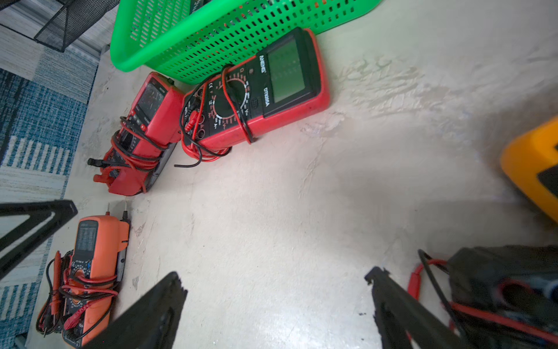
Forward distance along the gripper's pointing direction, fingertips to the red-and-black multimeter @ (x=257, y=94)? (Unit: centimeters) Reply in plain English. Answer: Along where the gripper points, the separation between its tips and the red-and-black multimeter @ (x=257, y=94) is 16.4 cm.
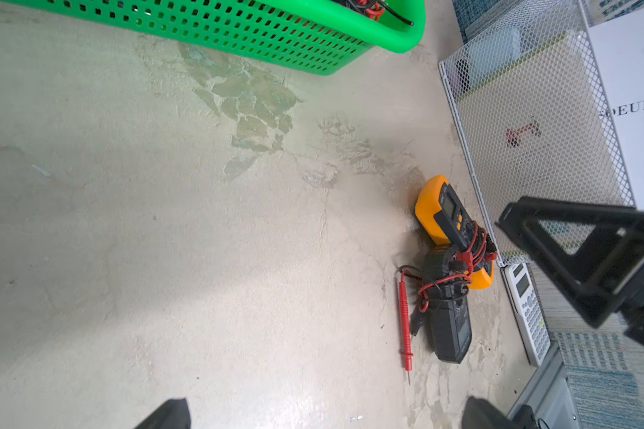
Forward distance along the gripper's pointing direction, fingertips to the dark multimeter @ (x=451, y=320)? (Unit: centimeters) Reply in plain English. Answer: Along where the gripper points, the separation between its tips and the dark multimeter @ (x=451, y=320) is 17.7 cm.
